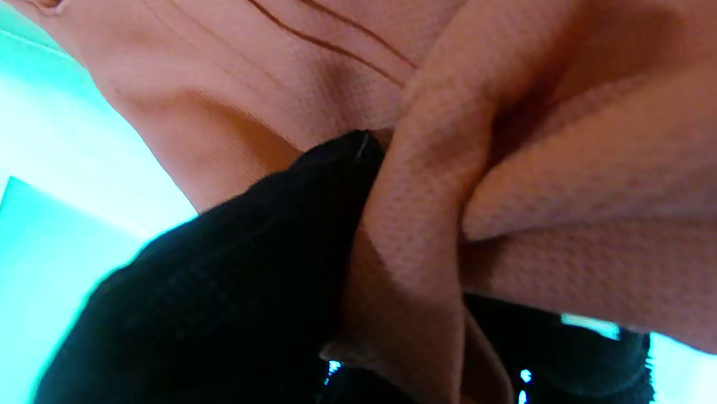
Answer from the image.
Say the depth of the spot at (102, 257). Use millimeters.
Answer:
Approximately 242 mm.
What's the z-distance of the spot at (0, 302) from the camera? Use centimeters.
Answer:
22.6 cm, roughly.
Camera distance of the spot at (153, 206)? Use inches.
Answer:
Looks like 9.5 in.
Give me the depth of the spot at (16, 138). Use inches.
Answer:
Roughly 9.5 in from the viewpoint.
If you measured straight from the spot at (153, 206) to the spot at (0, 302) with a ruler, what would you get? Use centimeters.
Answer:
The distance is about 10.3 cm.
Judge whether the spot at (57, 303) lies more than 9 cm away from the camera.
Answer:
yes
